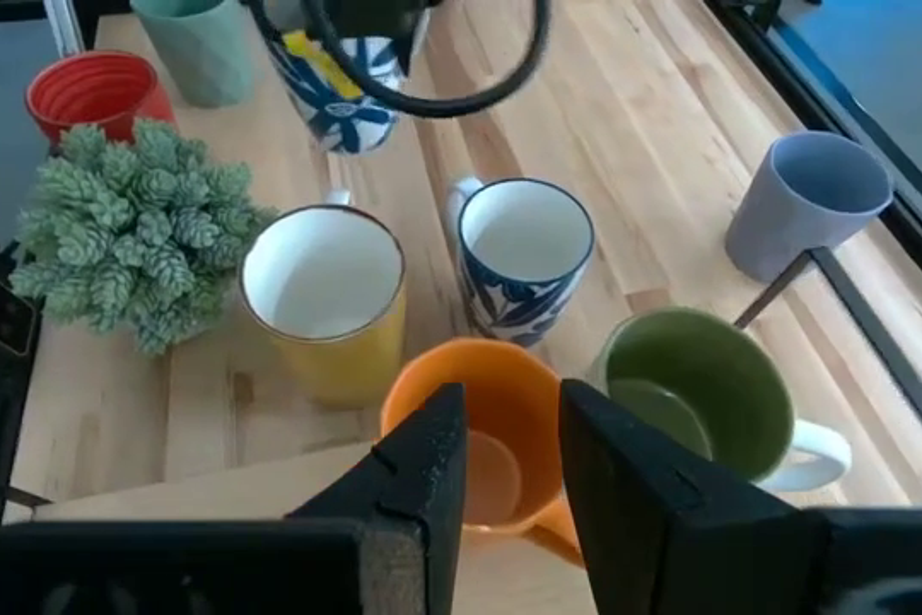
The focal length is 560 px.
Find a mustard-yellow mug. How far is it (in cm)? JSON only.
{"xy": [321, 267], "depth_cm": 34.9}
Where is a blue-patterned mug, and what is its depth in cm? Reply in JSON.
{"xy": [518, 228], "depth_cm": 37.5}
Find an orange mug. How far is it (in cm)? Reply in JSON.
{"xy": [514, 501], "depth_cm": 31.9}
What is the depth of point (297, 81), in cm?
33.6
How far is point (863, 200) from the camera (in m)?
0.415
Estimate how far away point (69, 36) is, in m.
0.559
